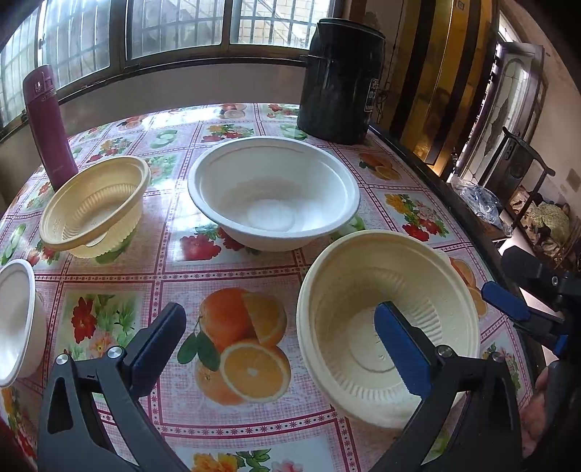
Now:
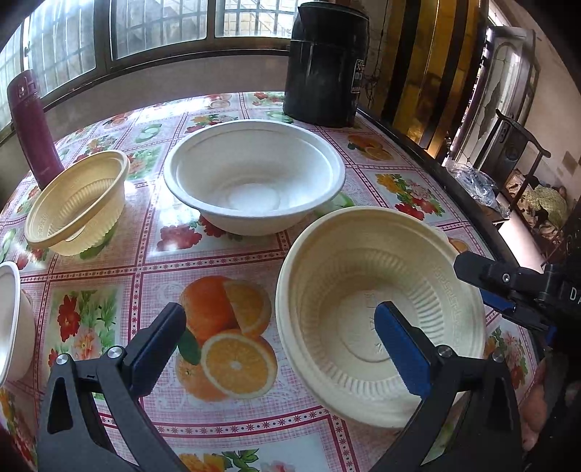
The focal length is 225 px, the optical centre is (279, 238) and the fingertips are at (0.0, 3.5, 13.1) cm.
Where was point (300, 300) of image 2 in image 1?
[315, 314]
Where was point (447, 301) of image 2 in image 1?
[446, 318]
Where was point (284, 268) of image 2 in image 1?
[305, 285]
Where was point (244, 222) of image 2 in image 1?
[263, 239]
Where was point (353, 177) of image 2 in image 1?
[364, 197]
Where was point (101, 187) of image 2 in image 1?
[118, 191]
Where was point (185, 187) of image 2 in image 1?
[207, 201]
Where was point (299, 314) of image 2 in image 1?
[314, 326]
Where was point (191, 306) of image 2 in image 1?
[210, 315]
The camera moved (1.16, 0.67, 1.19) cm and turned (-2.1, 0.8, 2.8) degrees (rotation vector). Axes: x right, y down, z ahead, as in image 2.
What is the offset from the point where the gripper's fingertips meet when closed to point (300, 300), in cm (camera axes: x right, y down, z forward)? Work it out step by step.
Same point in image 1: (315, 314)
Lens distortion: too large to triangulate
Depth: about 12.1 cm
Right of the camera = (x - centre x) * depth / focal length = (300 - 279) * 12.1 / 225 = 1.1 cm
Down from the camera = (y - centre y) * depth / focal length = (300 - 238) * 12.1 / 225 = 3.3 cm
From the fingertips = (right, down, depth) - fingertips = (1.1, 3.3, 12.1) - (0.0, 3.5, 13.1) = (1.1, -0.2, -1.0) cm
Would closing now pinch that exact spot? yes
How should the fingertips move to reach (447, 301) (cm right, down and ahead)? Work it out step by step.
Same point in image 1: (446, 318)
Lens distortion: too large to triangulate
Depth: about 12.7 cm
Right of the camera: about 12.5 cm
Down from the camera: about 4.7 cm
From the fingertips = (right, down, depth) - fingertips = (12.5, 4.7, 12.7) - (0.0, 3.5, 13.1) = (12.5, 1.2, -0.4) cm
Would closing now pinch that exact spot? no
